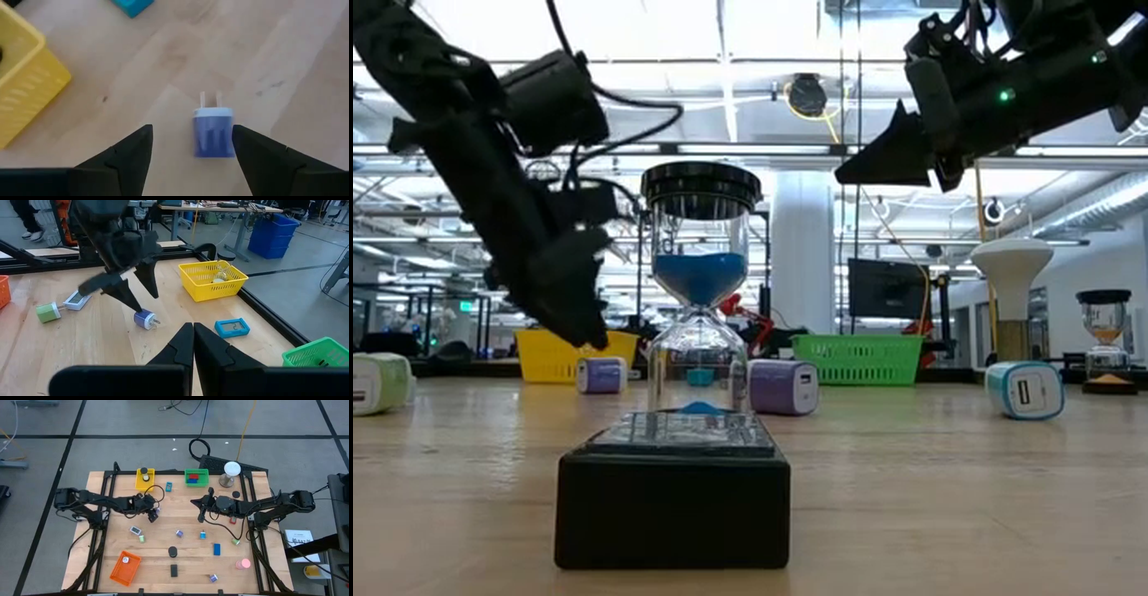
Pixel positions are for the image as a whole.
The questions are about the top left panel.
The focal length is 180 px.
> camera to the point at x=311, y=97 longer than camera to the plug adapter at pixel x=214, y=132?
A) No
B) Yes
B) Yes
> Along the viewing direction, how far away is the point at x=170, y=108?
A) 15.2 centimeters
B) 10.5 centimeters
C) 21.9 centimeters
A) 15.2 centimeters
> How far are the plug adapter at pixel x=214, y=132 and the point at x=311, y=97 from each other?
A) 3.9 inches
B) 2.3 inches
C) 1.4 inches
A) 3.9 inches
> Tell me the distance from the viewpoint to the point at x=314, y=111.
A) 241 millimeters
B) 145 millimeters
B) 145 millimeters
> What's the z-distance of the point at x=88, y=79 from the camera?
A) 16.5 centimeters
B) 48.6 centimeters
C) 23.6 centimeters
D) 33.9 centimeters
A) 16.5 centimeters
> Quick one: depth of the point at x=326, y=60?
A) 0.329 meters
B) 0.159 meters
B) 0.159 meters
